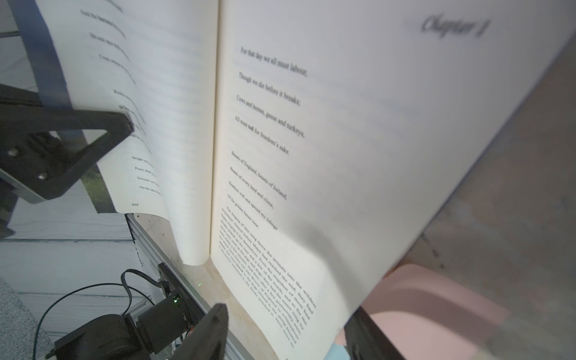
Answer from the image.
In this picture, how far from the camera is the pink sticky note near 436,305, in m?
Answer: 0.09 m.
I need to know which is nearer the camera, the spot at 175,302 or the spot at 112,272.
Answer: The spot at 175,302 is in front.
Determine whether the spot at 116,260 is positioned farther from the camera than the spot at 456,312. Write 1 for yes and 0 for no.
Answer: 1
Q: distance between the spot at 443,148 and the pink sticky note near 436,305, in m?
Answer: About 0.06 m, straight-line.
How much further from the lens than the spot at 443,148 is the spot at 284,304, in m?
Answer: Something like 0.09 m.
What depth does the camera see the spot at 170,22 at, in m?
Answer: The spot at 170,22 sits about 0.11 m away.
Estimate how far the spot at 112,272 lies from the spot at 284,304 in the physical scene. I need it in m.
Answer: They're about 0.57 m apart.
